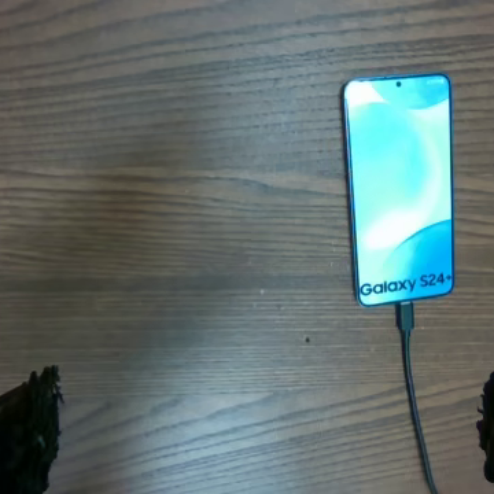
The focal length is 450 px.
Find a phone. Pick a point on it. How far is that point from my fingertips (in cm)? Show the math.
Where the fingertips would meet: pixel (269, 405), depth ~ 9.5 cm
Phone: pixel (397, 104), depth ~ 29.7 cm
Ahead = object depth - fingertip depth = 29.7 - 9.5 = 20.2 cm
Right of the fingertips ~ 8.3 cm
Down from the fingertips ~ -12.9 cm
Distance = sqrt(ahead**2 + right**2 + down**2) = sqrt(20.2**2 + 8.3**2 + (-12.9)**2) = 25.4 cm
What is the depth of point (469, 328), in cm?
34.9
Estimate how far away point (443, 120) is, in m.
0.304
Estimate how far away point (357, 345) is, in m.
0.338
